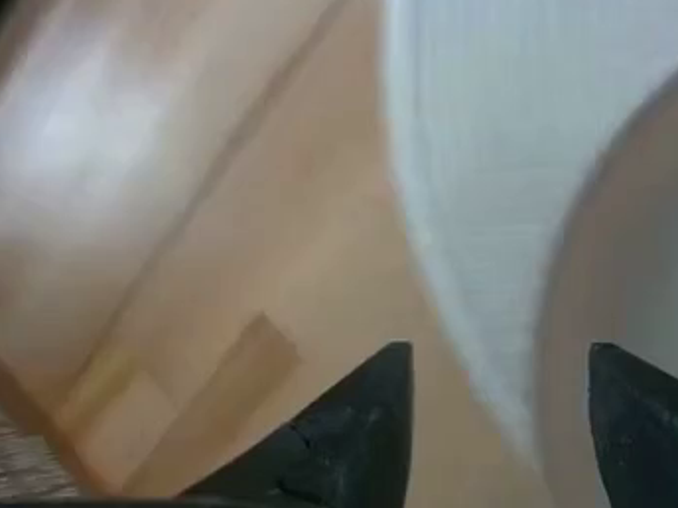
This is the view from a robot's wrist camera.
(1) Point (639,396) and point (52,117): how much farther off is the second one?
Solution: 20.6 centimeters
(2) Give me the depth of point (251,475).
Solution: 6.4 centimeters
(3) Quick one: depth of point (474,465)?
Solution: 17.9 centimeters
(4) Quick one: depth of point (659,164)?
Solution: 15.6 centimeters
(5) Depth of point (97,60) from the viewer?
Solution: 27.2 centimeters
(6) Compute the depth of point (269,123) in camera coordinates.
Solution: 22.6 centimeters
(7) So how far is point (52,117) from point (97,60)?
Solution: 3.2 centimeters
